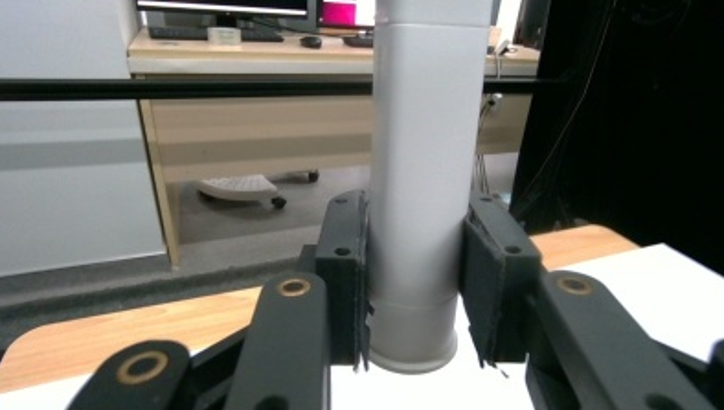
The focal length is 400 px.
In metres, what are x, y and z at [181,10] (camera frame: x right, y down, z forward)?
(-0.644, -0.693, 1.415)

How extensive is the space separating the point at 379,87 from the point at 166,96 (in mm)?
945

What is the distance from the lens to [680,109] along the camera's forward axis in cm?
119.9

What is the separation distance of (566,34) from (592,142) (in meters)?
0.384

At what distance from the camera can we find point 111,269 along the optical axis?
1.347 metres

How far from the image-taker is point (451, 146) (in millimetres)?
84

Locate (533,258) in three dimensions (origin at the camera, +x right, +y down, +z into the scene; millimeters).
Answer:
(32, 10, 74)

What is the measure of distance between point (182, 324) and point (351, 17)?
1473 millimetres

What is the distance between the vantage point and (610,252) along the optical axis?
580 mm

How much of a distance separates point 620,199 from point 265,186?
55.82 inches

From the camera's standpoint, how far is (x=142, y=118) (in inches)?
45.97

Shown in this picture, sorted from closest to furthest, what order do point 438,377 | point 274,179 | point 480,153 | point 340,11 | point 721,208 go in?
1. point 438,377
2. point 721,208
3. point 340,11
4. point 480,153
5. point 274,179

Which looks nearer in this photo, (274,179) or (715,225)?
(715,225)

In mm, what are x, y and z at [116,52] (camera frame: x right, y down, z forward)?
(-643, -400, 1046)

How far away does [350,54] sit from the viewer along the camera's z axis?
1301 millimetres

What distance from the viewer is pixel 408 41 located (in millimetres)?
78

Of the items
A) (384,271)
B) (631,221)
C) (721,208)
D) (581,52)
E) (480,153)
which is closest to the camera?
(384,271)

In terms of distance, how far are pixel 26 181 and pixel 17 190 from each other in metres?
0.037

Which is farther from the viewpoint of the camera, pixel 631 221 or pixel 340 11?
pixel 340 11

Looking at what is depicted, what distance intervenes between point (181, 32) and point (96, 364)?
1217 millimetres

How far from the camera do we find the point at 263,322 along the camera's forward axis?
61 mm

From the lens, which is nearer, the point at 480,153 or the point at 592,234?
the point at 592,234

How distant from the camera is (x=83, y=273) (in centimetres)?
131.7
